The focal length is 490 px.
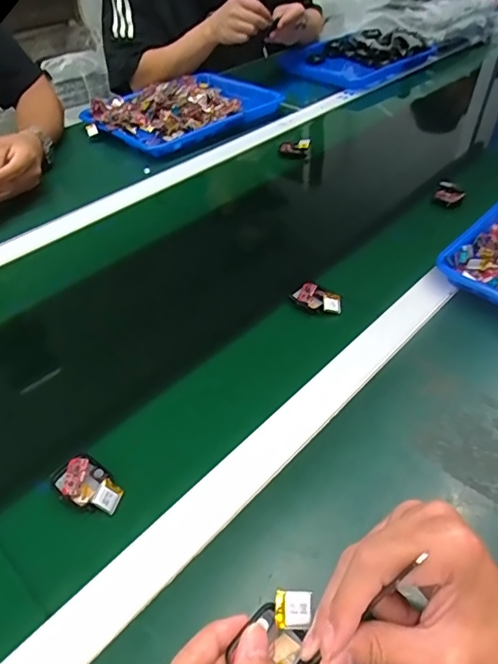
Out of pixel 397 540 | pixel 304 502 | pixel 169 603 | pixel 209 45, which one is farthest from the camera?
pixel 209 45

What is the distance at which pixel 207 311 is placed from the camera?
1.448m

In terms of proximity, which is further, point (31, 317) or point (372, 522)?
point (31, 317)

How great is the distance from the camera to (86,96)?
2.054m

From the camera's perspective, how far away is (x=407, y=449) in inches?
16.43

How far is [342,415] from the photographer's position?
43.7 centimetres

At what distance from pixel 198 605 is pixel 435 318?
0.359 meters

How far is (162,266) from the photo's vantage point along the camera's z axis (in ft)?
4.461

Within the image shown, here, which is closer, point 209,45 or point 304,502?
point 304,502

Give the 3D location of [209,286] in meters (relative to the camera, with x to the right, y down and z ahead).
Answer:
(-0.114, -0.131, 1.423)

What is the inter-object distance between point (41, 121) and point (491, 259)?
29.94 inches

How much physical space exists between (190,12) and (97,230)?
54.6 centimetres

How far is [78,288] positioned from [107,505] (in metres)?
1.041

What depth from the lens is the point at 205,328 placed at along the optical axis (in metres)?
1.453

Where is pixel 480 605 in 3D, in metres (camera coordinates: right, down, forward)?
(0.115, 0.136, 0.245)

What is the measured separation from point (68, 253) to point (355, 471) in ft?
3.505

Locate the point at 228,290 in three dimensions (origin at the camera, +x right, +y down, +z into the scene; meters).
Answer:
(-0.061, -0.124, 1.455)

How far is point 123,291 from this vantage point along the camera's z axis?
1364mm

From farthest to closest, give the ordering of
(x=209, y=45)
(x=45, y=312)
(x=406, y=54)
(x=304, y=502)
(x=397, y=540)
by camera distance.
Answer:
(x=45, y=312), (x=406, y=54), (x=209, y=45), (x=304, y=502), (x=397, y=540)

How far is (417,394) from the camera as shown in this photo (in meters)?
0.450

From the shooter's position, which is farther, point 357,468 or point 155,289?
point 155,289

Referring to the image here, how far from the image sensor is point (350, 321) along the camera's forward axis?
54.1 centimetres

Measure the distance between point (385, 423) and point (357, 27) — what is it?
1.099 m
